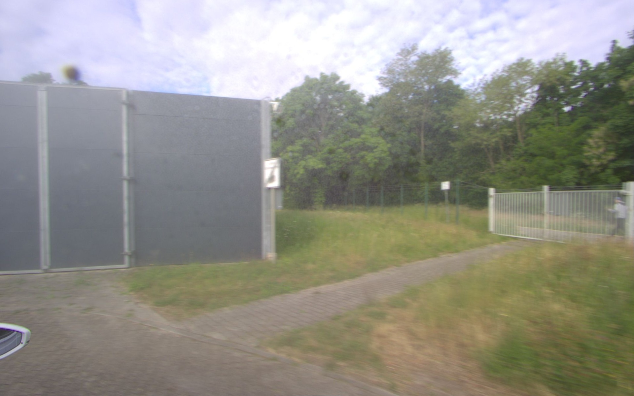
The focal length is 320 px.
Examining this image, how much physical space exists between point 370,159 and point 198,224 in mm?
22928

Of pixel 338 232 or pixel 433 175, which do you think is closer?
pixel 338 232

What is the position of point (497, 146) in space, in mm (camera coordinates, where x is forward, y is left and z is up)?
(32167, -17899, 5546)

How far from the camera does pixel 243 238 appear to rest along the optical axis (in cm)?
763

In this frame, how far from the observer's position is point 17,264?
649 centimetres

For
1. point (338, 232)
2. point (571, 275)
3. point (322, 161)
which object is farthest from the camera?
point (322, 161)

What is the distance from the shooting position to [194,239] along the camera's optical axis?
7362mm

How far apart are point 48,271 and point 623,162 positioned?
83.7 feet

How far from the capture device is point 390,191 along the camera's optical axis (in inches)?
2186

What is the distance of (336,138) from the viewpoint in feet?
104

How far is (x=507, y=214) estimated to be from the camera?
529 inches

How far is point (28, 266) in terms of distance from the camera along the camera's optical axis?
6.55 meters

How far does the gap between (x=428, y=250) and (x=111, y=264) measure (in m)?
7.88

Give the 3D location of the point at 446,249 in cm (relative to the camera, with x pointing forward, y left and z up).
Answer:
(952, -380, -129)

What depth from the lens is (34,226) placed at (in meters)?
6.56

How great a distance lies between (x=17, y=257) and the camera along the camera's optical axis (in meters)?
6.49

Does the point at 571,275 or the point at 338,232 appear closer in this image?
the point at 571,275

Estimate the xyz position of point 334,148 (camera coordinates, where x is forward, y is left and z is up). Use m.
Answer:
(30.23, -1.60, 4.98)

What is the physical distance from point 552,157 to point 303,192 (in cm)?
2761

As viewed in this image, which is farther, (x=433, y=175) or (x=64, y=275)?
(x=433, y=175)

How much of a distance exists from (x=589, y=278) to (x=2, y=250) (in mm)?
10571

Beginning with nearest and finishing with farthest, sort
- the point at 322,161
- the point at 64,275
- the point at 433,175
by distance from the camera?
the point at 64,275 → the point at 322,161 → the point at 433,175

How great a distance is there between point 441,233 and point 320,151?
20893 millimetres
